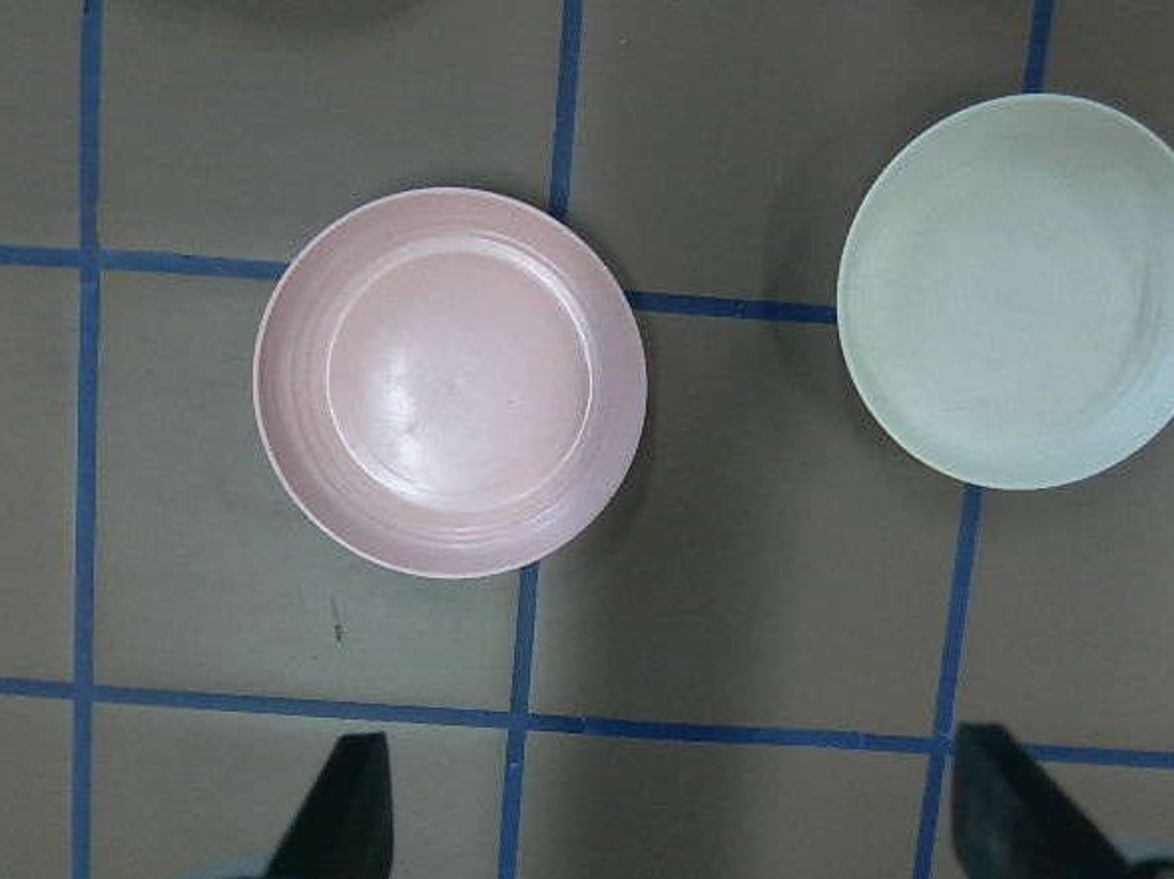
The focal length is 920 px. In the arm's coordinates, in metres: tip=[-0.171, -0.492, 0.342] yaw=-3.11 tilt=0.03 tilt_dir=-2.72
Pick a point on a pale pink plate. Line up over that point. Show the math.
Pale pink plate: pixel (451, 379)
Where the gripper would land: (601, 463)
Gap right in the picture ≈ -0.080 m
Gap up in the picture ≈ 0.046 m
Picture right, in the arm's axes = (cos(yaw), sin(yaw)) = (cos(-3.11), sin(-3.11)) = (-1.000, -0.032)
Picture up, in the arm's axes = (-sin(yaw), cos(yaw)) = (0.032, -1.000)
Move = gap right × picture right + gap up × picture up = -0.080 × (-1.000, -0.032) + 0.046 × (0.032, -1.000) = (0.081, -0.043) m
Target = tip + move = (-0.171, -0.492) + (0.081, -0.043) = (-0.090, -0.535) m
Distance to move = √(0.081² + (-0.043)²) = 0.092 m
Lined up before moving (within 0.02 m)? 0.092 ≥ 0.02, so no
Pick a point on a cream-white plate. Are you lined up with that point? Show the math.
Cream-white plate: pixel (1027, 292)
Where the gripper would land: (601, 463)
Gap right in the picture ≈ 0.230 m
Gap up in the picture ≈ 0.087 m
Picture right, in the arm's axes = (cos(yaw), sin(yaw)) = (cos(-3.11), sin(-3.11)) = (-1.000, -0.032)
Picture up, in the arm's axes = (-sin(yaw), cos(yaw)) = (0.032, -1.000)
Move = gap right × picture right + gap up × picture up = 0.230 × (-1.000, -0.032) + 0.087 × (0.032, -1.000) = (-0.227, -0.094) m
Target = tip + move = (-0.171, -0.492) + (-0.227, -0.094) = (-0.398, -0.586) m
Distance to move = √((-0.227)² + (-0.094)²) = 0.246 m
Lined up (within 0.02 m)? 0.246 ≥ 0.02, so no
